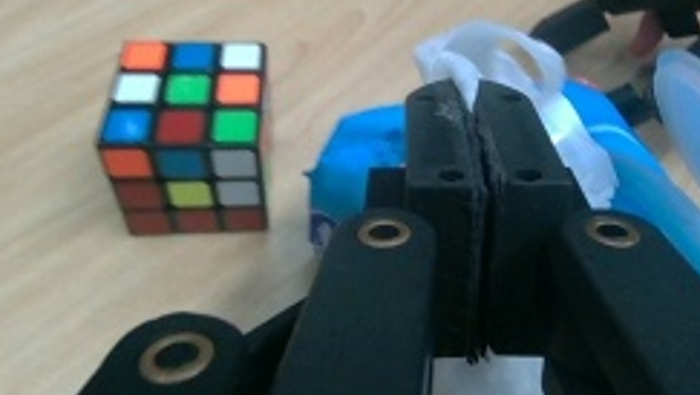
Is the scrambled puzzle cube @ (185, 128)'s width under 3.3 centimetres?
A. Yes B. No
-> B
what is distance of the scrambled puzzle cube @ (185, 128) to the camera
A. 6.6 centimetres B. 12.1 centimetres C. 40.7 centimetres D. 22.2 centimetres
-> D
